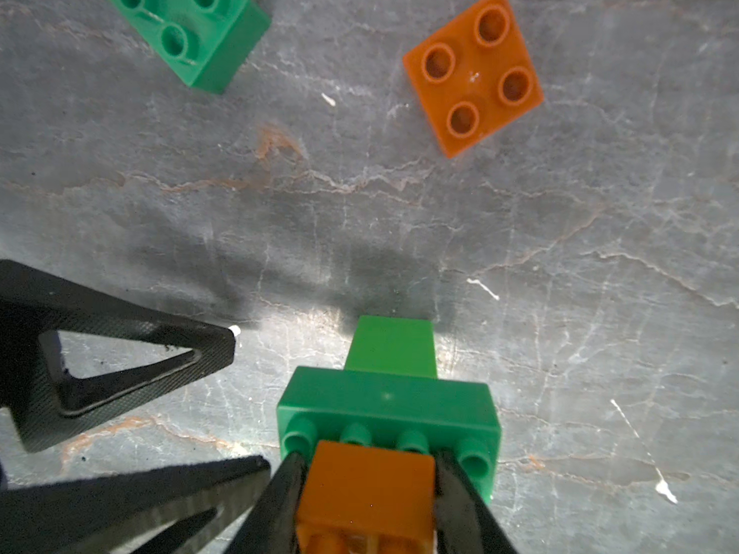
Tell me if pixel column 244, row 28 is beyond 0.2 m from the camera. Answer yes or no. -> no
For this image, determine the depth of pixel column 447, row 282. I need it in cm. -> About 14.0 cm from the camera.
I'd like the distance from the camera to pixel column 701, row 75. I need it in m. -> The camera is 0.108 m from pixel column 701, row 75.
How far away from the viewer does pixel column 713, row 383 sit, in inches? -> Close to 5.6 in.
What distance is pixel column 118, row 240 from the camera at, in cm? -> 14.9 cm from the camera.
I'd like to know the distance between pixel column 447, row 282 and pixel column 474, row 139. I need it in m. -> Approximately 0.055 m.
